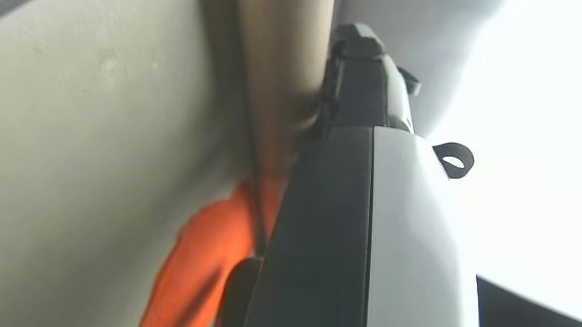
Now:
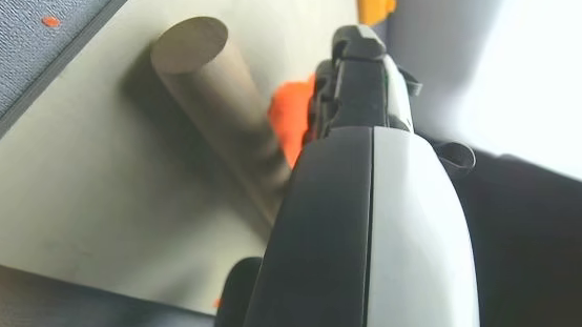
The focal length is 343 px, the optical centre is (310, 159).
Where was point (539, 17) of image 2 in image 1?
[475, 130]
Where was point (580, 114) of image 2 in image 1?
[496, 220]
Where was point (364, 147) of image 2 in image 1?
on the gripper
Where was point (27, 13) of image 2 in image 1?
out of view
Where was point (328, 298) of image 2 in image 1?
on the gripper
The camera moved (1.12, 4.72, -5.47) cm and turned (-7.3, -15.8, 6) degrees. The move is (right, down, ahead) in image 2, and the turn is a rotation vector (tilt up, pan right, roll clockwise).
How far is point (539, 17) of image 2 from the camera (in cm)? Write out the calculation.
Match in image 1: (475, 130)
Lens distortion: too large to triangulate
Depth by eye ≈ 29.4 cm
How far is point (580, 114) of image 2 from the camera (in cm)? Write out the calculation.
Match in image 1: (496, 220)
Lens distortion: too large to triangulate
Depth by eye ≈ 36.6 cm
